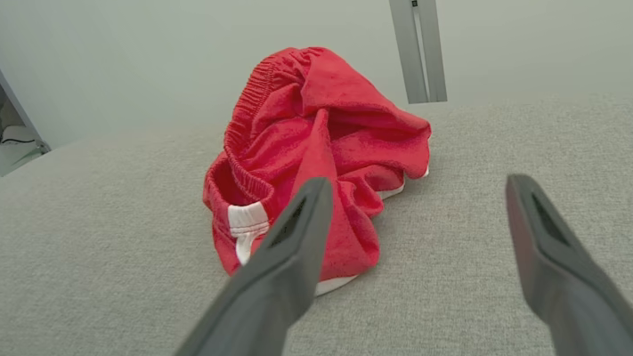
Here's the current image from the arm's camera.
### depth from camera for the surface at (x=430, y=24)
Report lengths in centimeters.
It's about 73.2cm away.

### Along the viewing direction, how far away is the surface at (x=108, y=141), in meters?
It's roughly 0.660m from the lens.

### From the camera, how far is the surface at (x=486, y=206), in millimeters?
295mm, roughly.

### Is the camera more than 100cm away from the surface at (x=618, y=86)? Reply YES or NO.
NO

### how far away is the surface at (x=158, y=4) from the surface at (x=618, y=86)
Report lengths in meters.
Looks like 0.880m.

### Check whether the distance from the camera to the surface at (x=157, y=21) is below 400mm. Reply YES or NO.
NO

